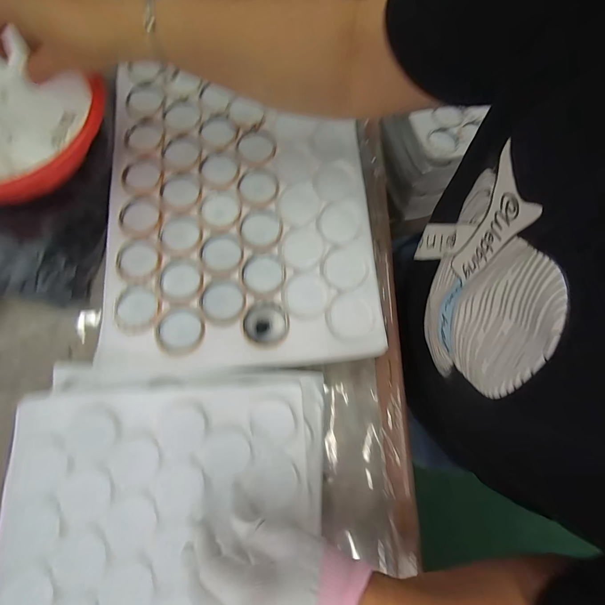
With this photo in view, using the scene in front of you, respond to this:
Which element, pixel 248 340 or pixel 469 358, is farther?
pixel 248 340

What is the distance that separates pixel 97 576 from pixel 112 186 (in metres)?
0.413

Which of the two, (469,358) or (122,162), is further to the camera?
(122,162)

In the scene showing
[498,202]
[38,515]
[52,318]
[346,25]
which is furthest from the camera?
[52,318]

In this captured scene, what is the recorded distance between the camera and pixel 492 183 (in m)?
0.221

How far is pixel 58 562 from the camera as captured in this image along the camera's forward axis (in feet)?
0.994

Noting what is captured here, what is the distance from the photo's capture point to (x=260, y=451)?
326 millimetres

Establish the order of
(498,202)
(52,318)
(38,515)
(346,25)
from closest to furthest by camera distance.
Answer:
(498,202) → (346,25) → (38,515) → (52,318)

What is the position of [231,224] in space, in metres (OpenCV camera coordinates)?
(-0.083, -0.092, 0.373)

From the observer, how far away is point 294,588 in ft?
0.716

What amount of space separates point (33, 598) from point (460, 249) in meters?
0.496

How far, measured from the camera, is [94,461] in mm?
326

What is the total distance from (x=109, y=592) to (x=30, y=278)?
1.053ft

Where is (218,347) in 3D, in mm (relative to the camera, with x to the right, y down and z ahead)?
(-90, 48, 339)

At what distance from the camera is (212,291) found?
0.354 metres

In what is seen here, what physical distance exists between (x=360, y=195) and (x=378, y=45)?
150mm

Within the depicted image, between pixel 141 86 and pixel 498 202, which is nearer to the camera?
pixel 498 202

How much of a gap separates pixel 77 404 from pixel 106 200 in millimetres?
239

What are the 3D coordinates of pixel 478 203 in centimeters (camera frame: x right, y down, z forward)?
(13.2, -7.4, 23.6)

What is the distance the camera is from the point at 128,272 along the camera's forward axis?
14.19 inches

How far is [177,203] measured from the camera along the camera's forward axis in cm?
38.0

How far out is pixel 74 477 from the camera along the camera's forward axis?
321 millimetres

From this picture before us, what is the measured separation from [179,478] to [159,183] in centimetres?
33.6
